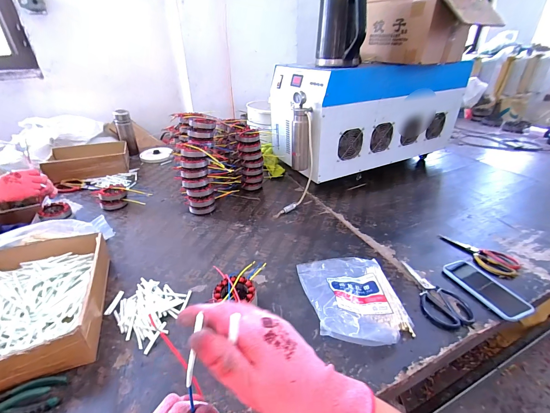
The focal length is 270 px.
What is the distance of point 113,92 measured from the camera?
173.0 cm

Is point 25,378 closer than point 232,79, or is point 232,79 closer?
point 25,378

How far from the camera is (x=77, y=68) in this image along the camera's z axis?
5.265 ft

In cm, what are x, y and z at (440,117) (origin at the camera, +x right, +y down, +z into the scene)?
(72.6, -38.8, 120.3)

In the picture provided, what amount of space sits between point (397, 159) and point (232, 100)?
3.222 ft

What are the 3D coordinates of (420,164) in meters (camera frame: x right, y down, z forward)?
(0.711, -0.206, 1.343)

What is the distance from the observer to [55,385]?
456 millimetres

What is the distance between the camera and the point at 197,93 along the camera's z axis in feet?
5.005

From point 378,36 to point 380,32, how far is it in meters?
0.016

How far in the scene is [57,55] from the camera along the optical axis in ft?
5.034

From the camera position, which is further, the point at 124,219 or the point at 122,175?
the point at 122,175

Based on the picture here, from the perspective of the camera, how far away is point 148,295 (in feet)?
2.012

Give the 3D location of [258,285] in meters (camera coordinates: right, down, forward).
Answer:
(-0.040, 0.189, 0.655)

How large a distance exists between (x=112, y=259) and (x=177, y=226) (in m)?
0.207

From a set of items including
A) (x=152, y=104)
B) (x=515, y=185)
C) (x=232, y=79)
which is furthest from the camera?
(x=152, y=104)

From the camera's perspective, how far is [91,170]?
1.136 metres

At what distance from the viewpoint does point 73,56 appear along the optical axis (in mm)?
1567

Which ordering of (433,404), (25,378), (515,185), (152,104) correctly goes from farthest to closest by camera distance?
(152,104)
(515,185)
(433,404)
(25,378)

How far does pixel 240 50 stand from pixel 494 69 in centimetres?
202.5

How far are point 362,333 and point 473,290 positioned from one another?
0.312 metres

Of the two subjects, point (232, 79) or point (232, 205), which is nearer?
point (232, 205)

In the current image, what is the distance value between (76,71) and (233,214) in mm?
1471

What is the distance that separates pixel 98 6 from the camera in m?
1.527
